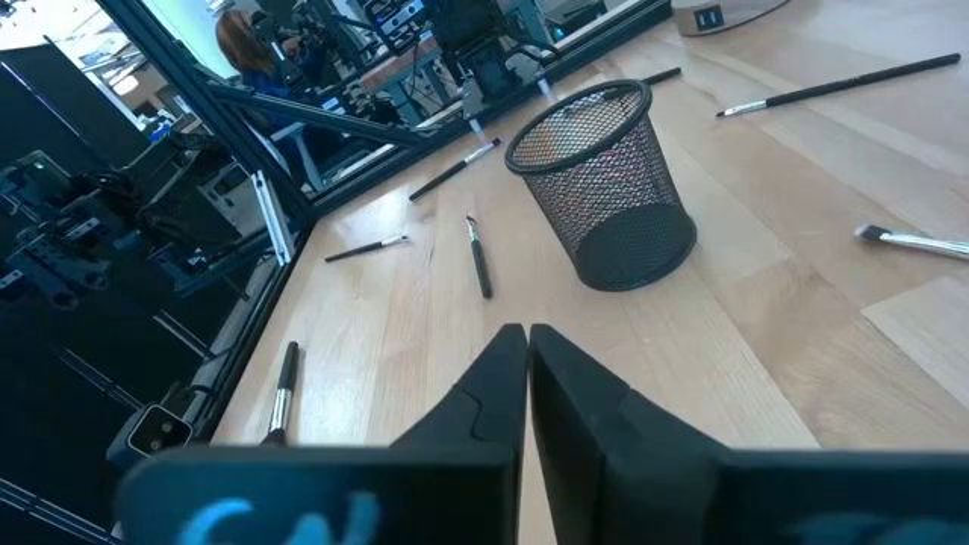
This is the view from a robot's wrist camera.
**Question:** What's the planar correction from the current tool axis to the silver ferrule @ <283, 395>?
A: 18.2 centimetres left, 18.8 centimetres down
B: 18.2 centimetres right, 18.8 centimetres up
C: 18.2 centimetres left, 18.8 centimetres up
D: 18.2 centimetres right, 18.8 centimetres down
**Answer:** A

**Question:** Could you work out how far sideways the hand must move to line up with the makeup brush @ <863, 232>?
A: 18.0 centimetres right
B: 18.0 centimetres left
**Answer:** A

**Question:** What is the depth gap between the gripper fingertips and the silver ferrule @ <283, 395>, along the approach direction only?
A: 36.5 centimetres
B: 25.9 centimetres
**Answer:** B

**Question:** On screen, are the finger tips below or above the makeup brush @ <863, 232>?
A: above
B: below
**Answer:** B

